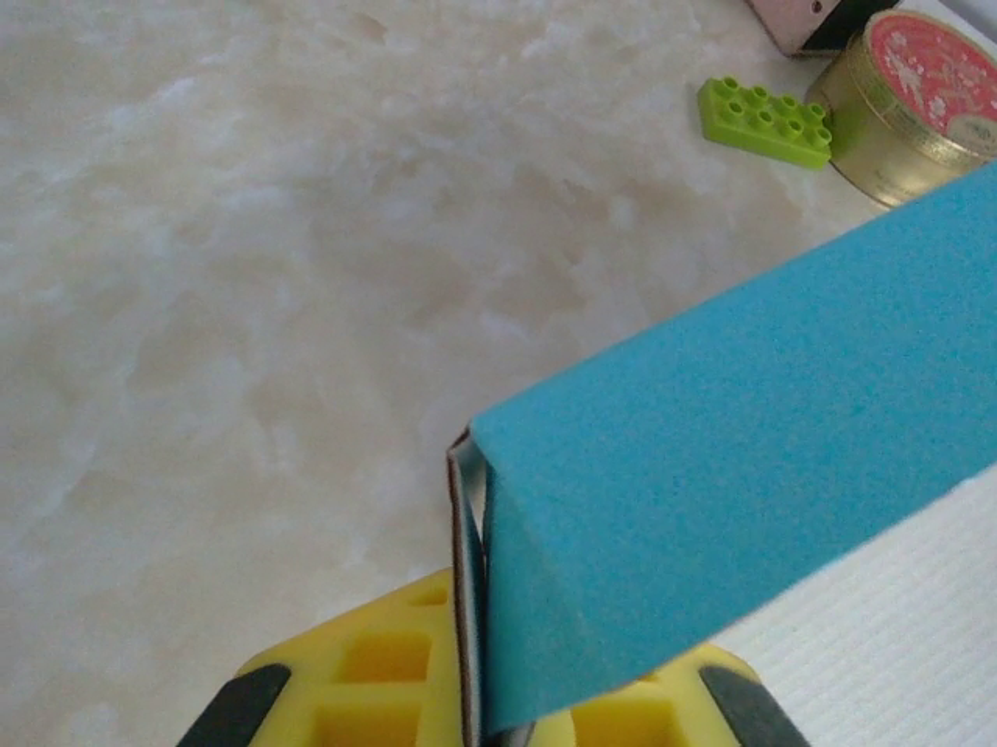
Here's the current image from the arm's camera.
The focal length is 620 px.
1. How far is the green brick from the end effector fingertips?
271 millimetres
